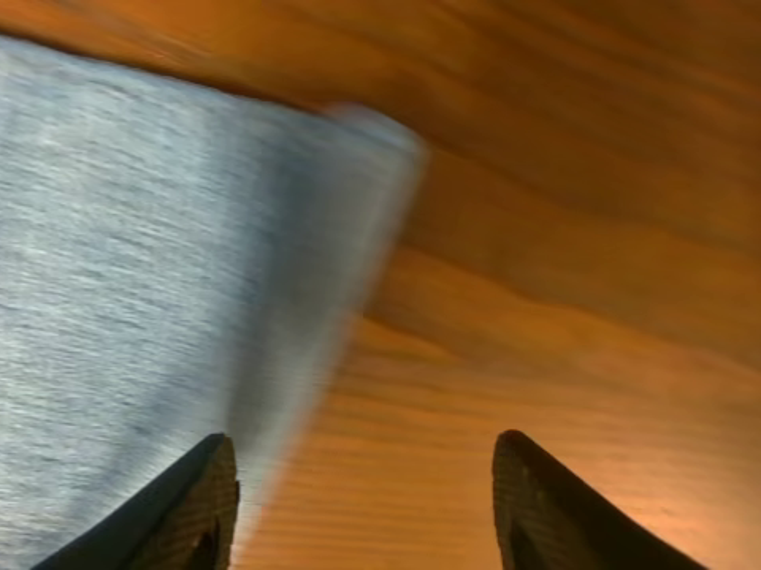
the cloth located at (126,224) forward offset from fingertips along the gripper's pointing direction: 3 cm.
in-plane offset from the gripper's centerline to the cloth: 5 cm to the left; 4 cm up.
